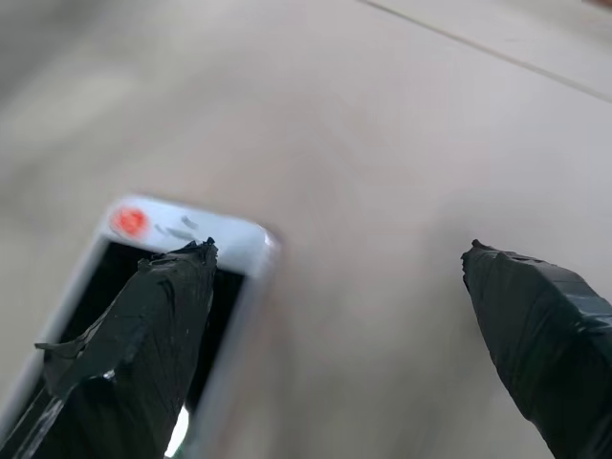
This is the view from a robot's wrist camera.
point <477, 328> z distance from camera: 9.8cm
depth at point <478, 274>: 9.2cm
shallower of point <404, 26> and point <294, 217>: point <294, 217>
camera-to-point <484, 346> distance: 9.4cm
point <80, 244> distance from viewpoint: 13.1cm
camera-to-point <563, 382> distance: 6.2cm
